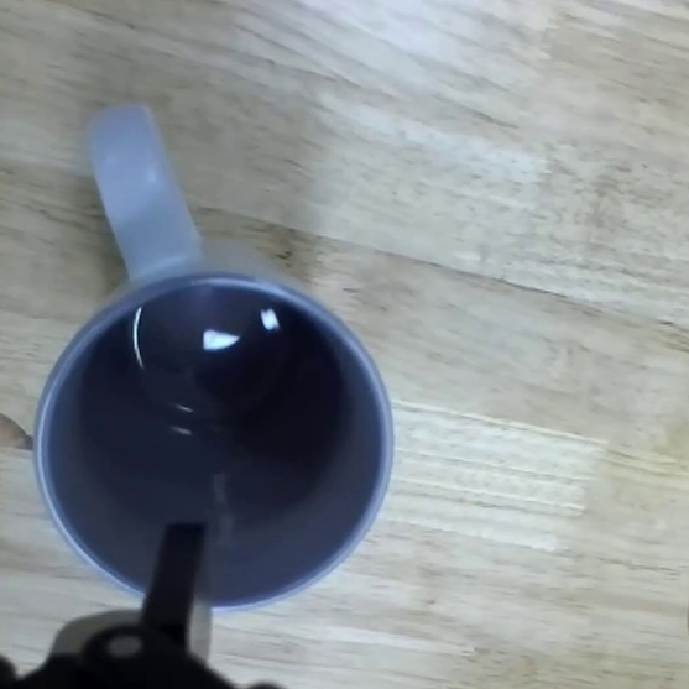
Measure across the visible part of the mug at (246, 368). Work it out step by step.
Physical span ≈ 7.1 cm
Endpoints: (75, 337), (386, 394)
Span in pixels = √((386 − 75)² + (394 − 337)²) = 316 px
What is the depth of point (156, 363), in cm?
31.5
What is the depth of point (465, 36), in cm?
30.3
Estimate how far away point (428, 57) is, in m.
0.305
